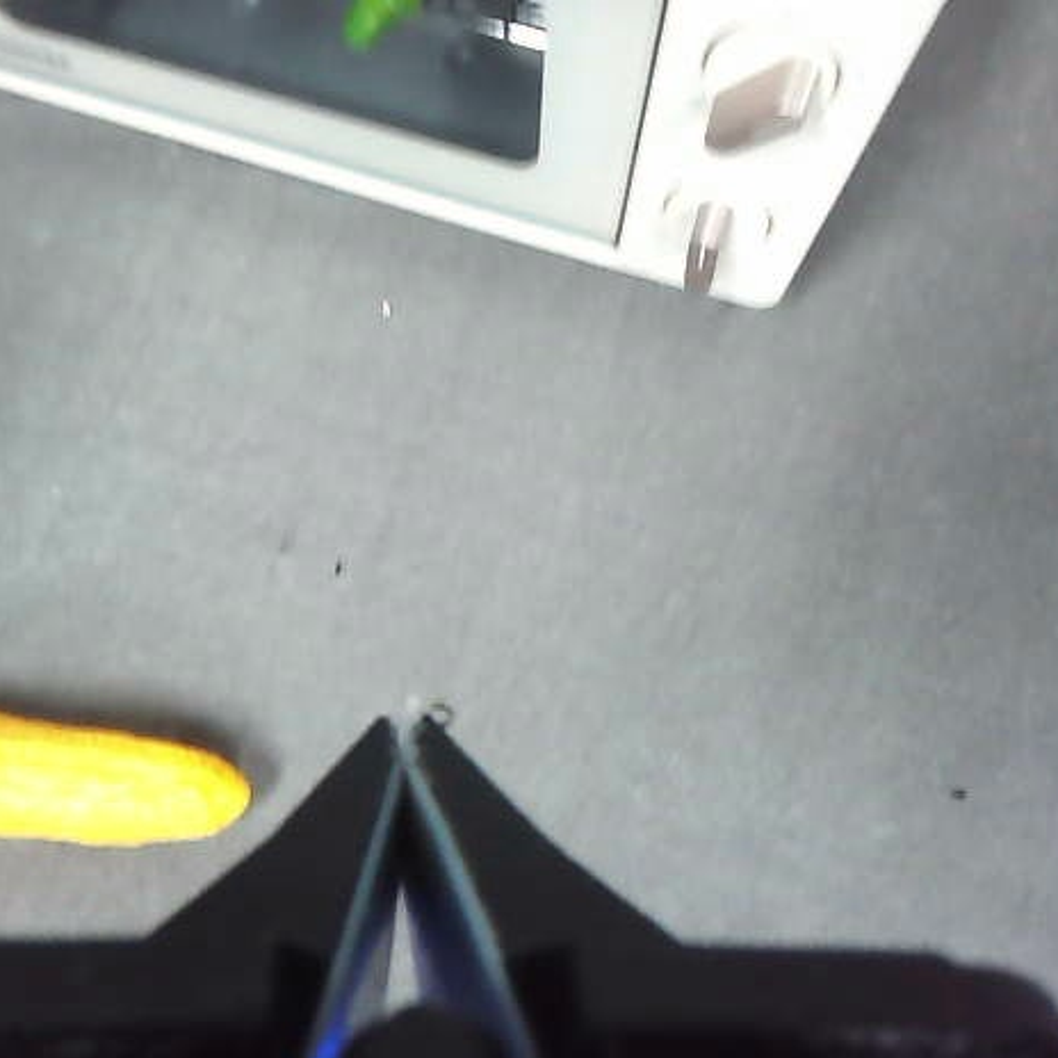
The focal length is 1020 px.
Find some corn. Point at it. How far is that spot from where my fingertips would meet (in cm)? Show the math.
Where the fingertips would meet: pixel (407, 742), depth ≈ 13.4 cm
Corn: pixel (67, 776), depth ≈ 36.9 cm
Ahead = object depth − fingertip depth = 36.9 − 13.4 = 23.5 cm
Right of the fingertips ≈ -12.2 cm
Down from the fingertips ≈ 5.8 cm
Distance = √(ahead² + right² + down²) = √(23.5² + (-12.2)² + 5.8²) = 27.1 cm
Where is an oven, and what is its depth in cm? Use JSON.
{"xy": [573, 92], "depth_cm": 32.2}
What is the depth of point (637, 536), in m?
0.41
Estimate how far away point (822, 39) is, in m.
0.27
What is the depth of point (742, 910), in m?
0.38
